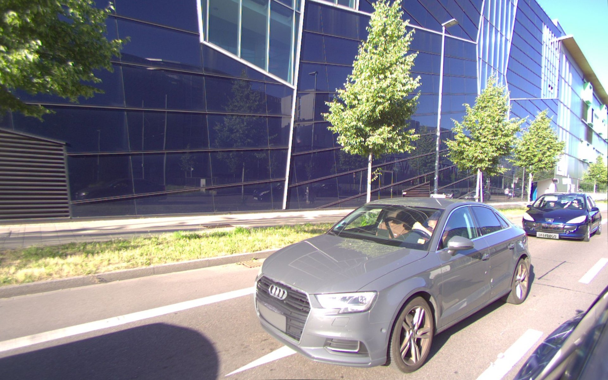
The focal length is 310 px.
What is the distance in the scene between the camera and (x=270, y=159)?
13.6 meters

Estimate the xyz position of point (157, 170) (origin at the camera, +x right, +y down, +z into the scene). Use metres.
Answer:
(-4.83, -0.51, 10.66)

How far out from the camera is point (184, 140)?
11157mm

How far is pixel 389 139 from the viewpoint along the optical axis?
32.4 ft

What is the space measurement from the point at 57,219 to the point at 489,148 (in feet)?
62.8

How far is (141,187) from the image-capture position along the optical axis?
1031cm

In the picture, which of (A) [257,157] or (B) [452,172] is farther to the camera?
(B) [452,172]

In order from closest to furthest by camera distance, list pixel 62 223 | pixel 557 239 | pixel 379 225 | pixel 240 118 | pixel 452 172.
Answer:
1. pixel 379 225
2. pixel 62 223
3. pixel 557 239
4. pixel 240 118
5. pixel 452 172

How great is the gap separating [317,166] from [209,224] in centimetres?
704

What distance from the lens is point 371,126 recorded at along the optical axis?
34.8 feet

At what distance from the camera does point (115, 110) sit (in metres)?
9.77

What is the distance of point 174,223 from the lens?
9.60 meters

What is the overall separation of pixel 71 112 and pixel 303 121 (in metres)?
8.82

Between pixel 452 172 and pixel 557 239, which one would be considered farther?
pixel 452 172

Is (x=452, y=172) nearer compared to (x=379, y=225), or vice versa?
(x=379, y=225)

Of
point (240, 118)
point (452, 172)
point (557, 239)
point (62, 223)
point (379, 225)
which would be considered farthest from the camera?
point (452, 172)

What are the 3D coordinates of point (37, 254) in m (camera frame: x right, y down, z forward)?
(-4.83, 1.20, 5.78)

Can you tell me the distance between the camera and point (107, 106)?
31.5 ft

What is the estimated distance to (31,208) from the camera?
863cm

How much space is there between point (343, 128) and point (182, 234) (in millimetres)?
5609

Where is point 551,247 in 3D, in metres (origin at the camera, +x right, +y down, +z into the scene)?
(6.65, 1.56, 8.32)

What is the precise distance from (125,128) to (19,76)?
5.83 m

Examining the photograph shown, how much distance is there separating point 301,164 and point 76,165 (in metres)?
8.60
